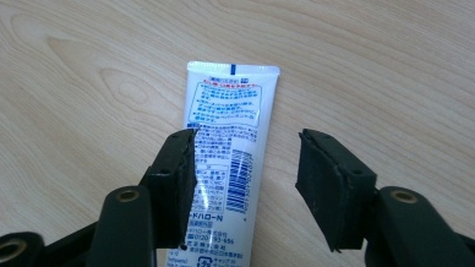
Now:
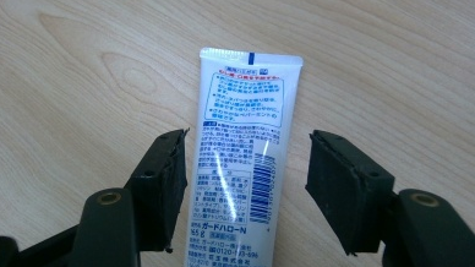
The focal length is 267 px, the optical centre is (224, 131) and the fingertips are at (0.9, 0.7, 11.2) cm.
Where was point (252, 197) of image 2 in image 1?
[229, 188]
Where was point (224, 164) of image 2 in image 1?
[204, 160]
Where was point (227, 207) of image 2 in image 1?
[205, 197]
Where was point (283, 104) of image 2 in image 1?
[260, 107]
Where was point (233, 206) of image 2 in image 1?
[210, 196]
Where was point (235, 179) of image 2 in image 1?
[214, 172]
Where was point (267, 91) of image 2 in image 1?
[246, 96]
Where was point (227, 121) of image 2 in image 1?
[208, 123]
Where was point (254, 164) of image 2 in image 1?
[231, 159]
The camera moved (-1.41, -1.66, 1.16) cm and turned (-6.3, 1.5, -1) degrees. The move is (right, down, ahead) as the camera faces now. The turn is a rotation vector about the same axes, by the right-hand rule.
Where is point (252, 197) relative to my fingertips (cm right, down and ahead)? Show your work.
Same point in image 1: (229, 188)
Lens distortion: small
Corrected for the turn = (229, 188) rotated by (6.3, -1.5, 1) degrees = (221, 158)
Parallax in y = 158 - 197 = -39 px
Pixels from centre = 158 - 131 = 27 px
Depth = (focal length * move down - pixels from centre * move ahead) / parallax = (267 * (-1.66) - 27 * 1.16) / (-39) = (-443.22 - 31.32) / (-39) = -474.54 / (-39) = 12.2 cm
Right of the camera = (x - centre x) * depth / focal length = (252 - 224) * 12.2 / 267 = 1.3 cm
Down from the camera = (y - centre y) * depth / focal length = (197 - 131) * 12.2 / 267 = 3.0 cm
From the fingertips = (right, down, depth) - fingertips = (1.3, 3.0, 12.2) - (0.9, 0.7, 11.2) = (0.4, 2.3, 1.0) cm
Would the fingertips close on that exact spot? no
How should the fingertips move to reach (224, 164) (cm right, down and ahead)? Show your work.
Same point in image 1: (204, 160)
Lens distortion: small
Corrected for the turn = (204, 160) rotated by (6.3, -1.5, 1) degrees = (197, 130)
Parallax in y = 130 - 164 = -34 px
Pixels from centre = 130 - 131 = -1 px
Depth = (focal length * move down - pixels from centre * move ahead) / parallax = (267 * (-1.66) - (-1) * 1.16) / (-34) = (-443.22 - (-1.16)) / (-34) = -442.06 / (-34) = 13.0 cm
Right of the camera = (x - centre x) * depth / focal length = (224 - 224) * 13.0 / 267 = 0.0 cm
Down from the camera = (y - centre y) * depth / focal length = (164 - 131) * 13.0 / 267 = 1.6 cm
From the fingertips = (right, down, depth) - fingertips = (0.0, 1.6, 13.0) - (0.9, 0.7, 11.2) = (-0.9, 0.9, 1.8) cm
Would the fingertips close on that exact spot? maybe
